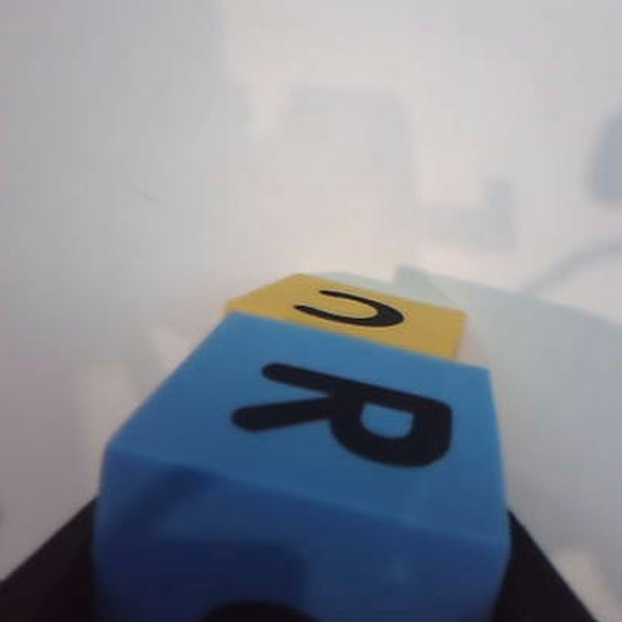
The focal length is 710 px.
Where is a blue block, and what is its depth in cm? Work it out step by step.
Location: (313, 472)
Edges: (103, 467), (499, 467)
Span in pixels = 499 − 103 = 396 px
Actual span ≈ 5.1 cm
Distance from the camera = focal length × actual span ÷ span in pixels = 710 × 5.1 ÷ 396 = 9.1 cm
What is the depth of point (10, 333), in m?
0.22
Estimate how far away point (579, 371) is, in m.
0.19
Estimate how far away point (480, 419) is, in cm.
11.0
